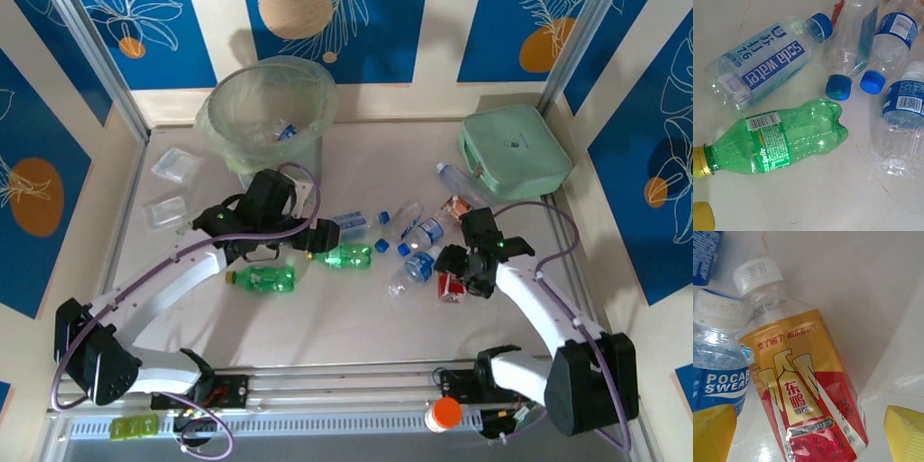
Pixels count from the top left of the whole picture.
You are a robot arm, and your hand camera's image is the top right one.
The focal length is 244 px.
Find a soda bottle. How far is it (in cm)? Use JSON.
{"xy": [764, 62], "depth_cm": 24.1}
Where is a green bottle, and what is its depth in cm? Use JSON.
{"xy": [773, 139], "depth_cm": 22.8}
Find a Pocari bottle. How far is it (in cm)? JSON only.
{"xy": [906, 121], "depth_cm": 30.8}
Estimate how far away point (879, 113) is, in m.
0.355
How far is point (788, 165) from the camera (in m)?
0.248
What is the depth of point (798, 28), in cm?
26.9
